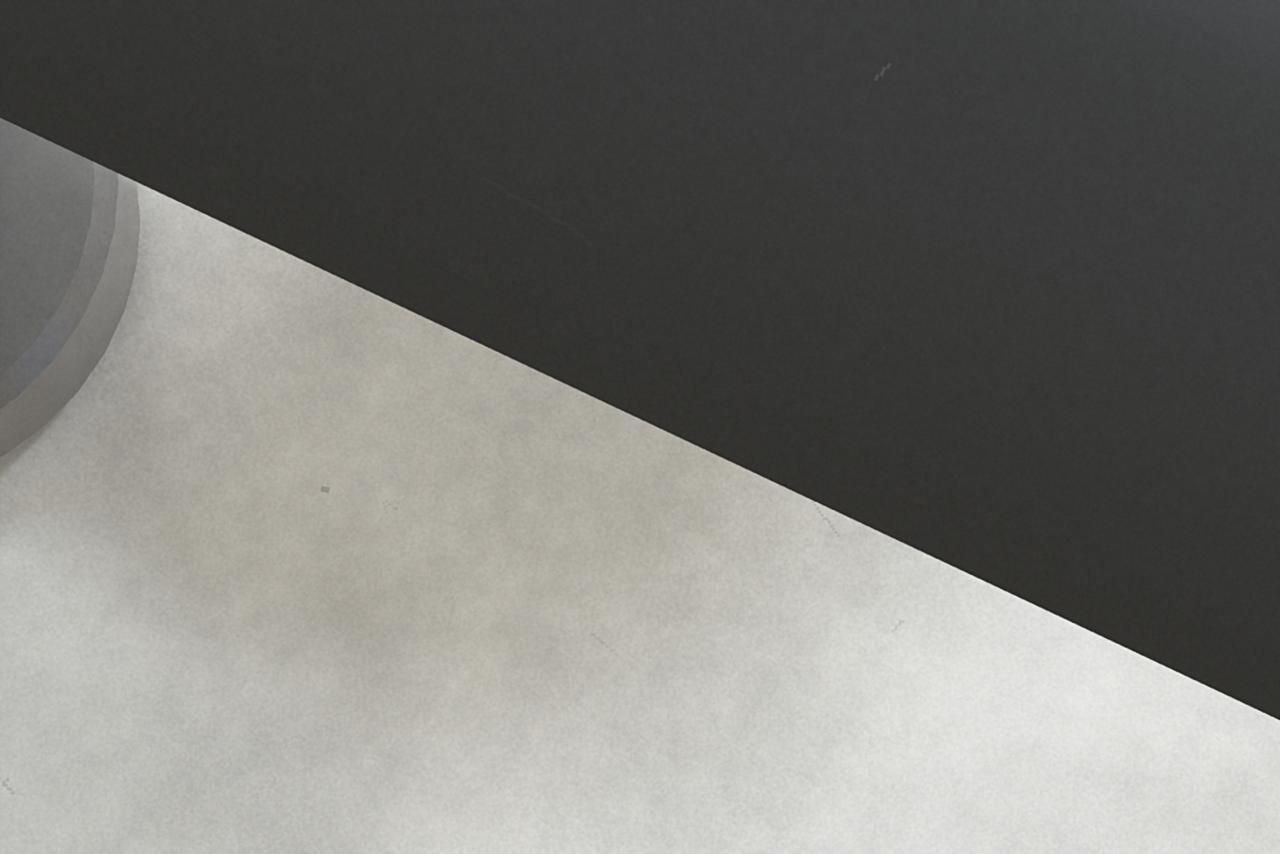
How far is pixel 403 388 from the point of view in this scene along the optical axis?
61.2 centimetres

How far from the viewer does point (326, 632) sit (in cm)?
60.1

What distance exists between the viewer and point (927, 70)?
22.9 centimetres

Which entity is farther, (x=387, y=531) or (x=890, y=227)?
(x=387, y=531)

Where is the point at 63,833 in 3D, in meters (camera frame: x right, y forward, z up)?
(-0.115, 0.592, -0.081)

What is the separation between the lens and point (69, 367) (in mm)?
593

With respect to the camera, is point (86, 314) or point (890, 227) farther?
point (86, 314)

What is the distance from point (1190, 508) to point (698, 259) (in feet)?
0.15

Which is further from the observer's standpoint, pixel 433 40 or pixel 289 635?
pixel 289 635

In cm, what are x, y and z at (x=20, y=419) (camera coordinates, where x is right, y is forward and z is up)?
(-12.4, 59.2, 0.2)

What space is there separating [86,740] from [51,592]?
0.102 ft

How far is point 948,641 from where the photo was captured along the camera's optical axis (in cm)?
60.1

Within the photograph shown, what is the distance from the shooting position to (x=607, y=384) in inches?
9.84

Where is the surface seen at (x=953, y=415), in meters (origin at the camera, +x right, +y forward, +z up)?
(0.025, 0.238, 0.001)

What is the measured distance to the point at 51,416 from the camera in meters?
0.60

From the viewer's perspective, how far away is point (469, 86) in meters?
0.23

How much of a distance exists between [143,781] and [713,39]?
1.293 ft

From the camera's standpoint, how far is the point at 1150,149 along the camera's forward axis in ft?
0.76

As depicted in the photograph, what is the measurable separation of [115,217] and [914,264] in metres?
0.38

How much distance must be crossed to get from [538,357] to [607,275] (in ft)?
0.05
